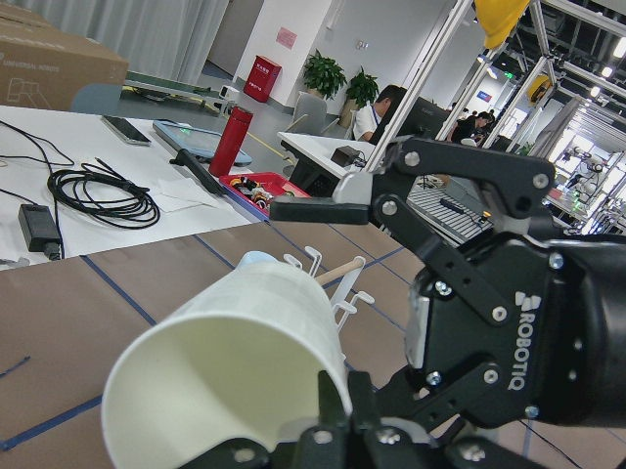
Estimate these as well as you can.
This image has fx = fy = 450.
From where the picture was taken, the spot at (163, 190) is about 1.168 metres away.
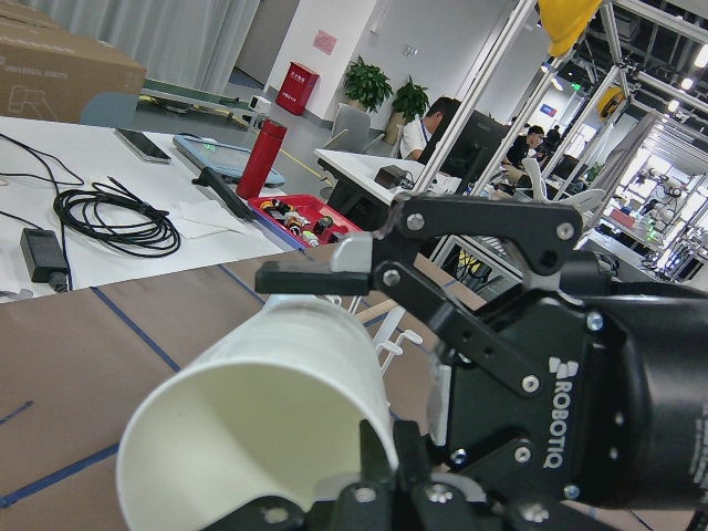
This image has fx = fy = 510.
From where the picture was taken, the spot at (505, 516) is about 0.110 metres away.
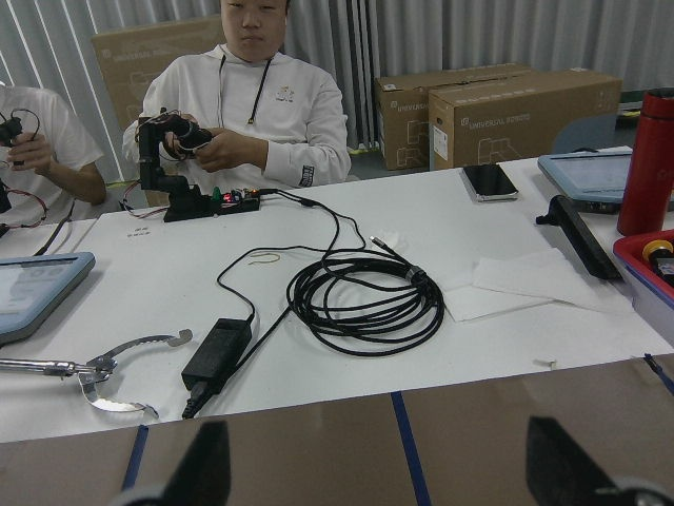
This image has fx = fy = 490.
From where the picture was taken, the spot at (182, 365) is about 0.638 metres away.
